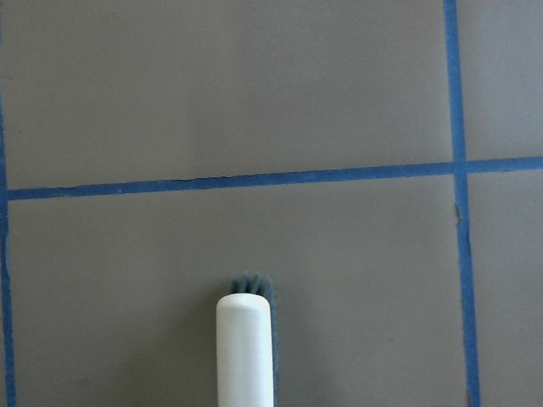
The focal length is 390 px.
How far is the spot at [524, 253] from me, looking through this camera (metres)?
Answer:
Roughly 0.313 metres.
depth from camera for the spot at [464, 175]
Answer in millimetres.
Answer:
Roughly 318 millimetres.
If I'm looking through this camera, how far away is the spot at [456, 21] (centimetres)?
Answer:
Roughly 31.9 centimetres.
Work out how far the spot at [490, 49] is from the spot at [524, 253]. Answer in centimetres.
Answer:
Roughly 16.7 centimetres.
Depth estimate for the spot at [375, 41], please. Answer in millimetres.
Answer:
Roughly 325 millimetres.
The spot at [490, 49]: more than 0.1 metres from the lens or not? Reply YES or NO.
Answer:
YES.
